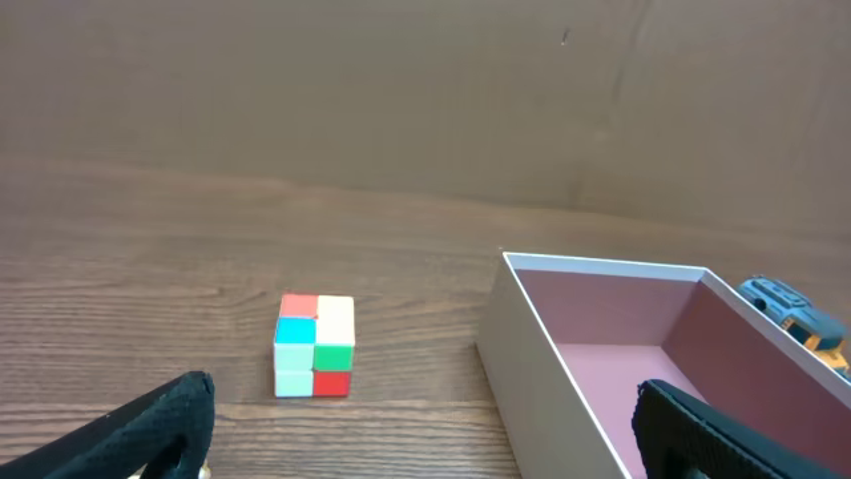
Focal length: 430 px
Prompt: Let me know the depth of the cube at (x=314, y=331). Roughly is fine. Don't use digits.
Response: two hundred seventy-seven millimetres

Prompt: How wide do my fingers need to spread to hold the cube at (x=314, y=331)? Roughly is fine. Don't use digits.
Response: forty-nine millimetres

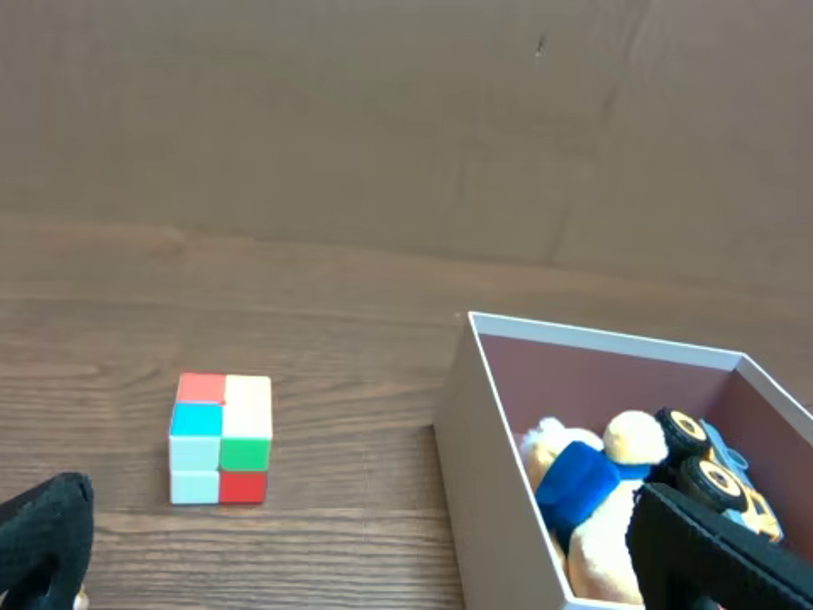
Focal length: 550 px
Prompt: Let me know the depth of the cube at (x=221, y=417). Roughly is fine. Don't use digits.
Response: two hundred eighty millimetres

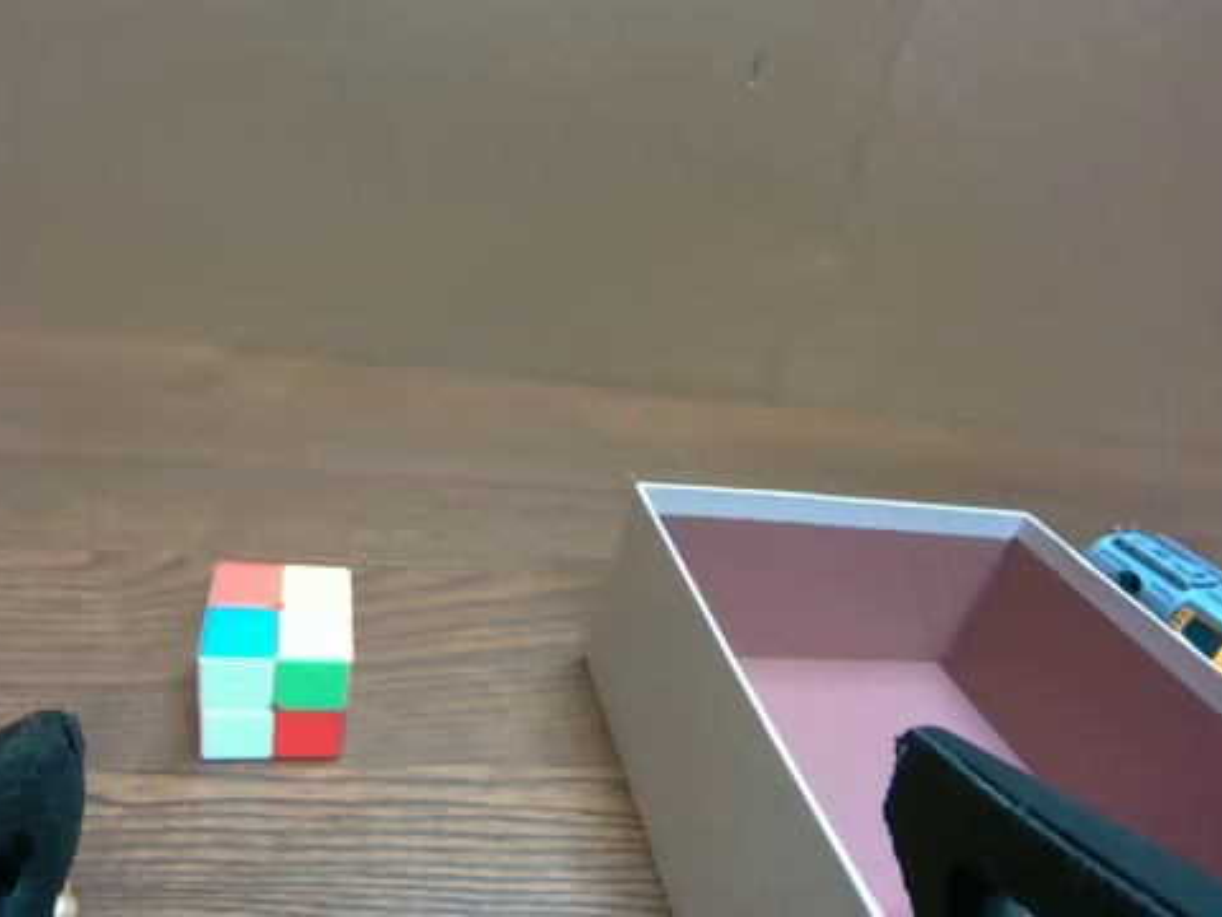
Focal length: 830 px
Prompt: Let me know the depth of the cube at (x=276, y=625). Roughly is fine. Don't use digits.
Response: two hundred eighty-two millimetres

